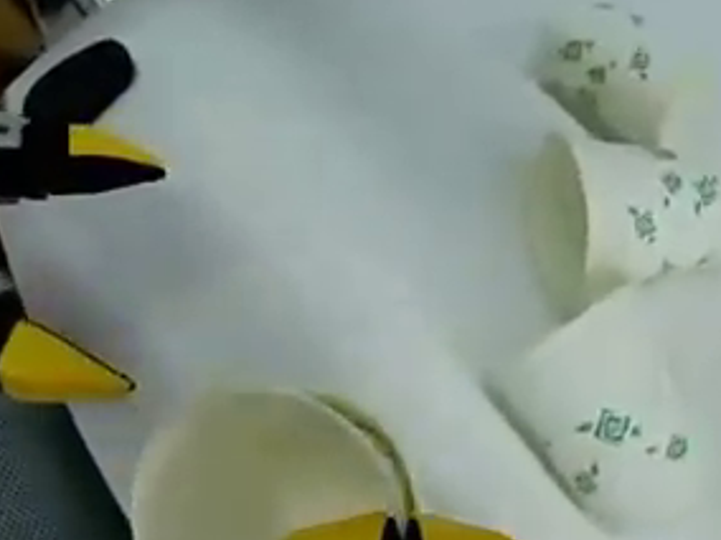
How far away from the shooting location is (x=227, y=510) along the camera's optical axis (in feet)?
0.472

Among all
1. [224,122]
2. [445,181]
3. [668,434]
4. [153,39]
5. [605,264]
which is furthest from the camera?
[153,39]

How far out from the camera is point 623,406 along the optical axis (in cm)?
16.3

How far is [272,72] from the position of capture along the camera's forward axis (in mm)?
321

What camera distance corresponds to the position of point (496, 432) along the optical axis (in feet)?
0.739

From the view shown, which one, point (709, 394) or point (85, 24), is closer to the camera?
point (709, 394)

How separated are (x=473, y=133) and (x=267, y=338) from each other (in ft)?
0.505

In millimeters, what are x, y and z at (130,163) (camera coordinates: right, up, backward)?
(-105, 47, -223)

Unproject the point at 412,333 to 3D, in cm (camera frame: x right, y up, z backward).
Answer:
(2.4, -3.0, -24.8)

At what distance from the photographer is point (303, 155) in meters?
0.293

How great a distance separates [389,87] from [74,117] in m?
0.223

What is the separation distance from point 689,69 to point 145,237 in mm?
300

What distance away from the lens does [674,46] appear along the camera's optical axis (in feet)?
0.674

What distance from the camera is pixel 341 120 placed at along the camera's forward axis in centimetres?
29.7

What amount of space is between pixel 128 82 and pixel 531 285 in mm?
301

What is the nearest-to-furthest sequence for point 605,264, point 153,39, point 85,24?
point 605,264
point 153,39
point 85,24

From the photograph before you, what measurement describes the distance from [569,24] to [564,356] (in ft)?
0.581

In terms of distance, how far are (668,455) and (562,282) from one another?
104 mm

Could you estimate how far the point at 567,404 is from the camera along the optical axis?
0.563ft

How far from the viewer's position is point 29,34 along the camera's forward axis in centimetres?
140.6

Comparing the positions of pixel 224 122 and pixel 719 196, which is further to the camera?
pixel 224 122

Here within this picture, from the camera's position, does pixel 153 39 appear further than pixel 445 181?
Yes

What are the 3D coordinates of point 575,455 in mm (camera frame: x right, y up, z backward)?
(77, -68, -174)
